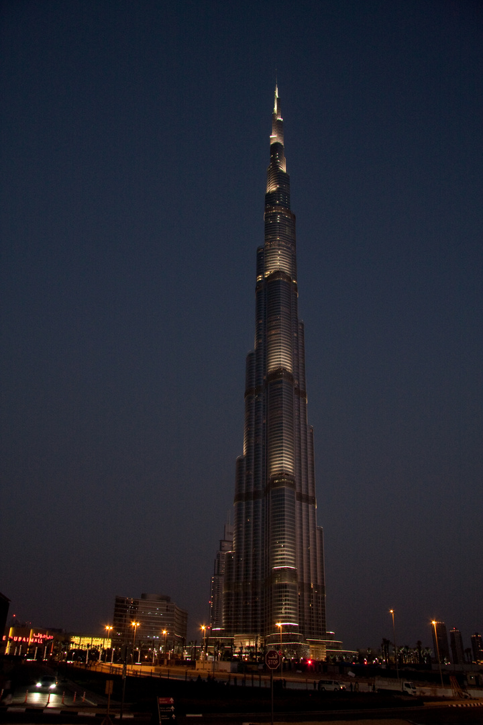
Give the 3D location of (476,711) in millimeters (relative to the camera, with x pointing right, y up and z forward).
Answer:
(20753, -30759, 52156)

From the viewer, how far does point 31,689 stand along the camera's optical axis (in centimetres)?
6306

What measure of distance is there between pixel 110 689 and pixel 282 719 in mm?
14229

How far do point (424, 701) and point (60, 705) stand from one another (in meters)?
39.6

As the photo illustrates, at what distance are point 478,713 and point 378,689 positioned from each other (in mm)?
28919

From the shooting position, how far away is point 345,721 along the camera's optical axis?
136 feet

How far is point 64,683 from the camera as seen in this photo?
7331 cm

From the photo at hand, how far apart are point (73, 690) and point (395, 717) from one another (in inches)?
1439

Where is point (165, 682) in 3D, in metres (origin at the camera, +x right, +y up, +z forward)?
(-7.95, -33.37, 61.69)

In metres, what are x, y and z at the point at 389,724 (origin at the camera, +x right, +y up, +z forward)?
(10.03, -24.54, 40.06)

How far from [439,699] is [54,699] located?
43.7 meters

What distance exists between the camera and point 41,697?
54.5m

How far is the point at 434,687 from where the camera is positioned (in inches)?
3105

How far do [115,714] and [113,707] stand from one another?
669cm

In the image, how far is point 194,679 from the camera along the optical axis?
78.1m

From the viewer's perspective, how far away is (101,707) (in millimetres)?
48312

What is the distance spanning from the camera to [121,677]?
69.9 meters

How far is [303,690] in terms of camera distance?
63.8m
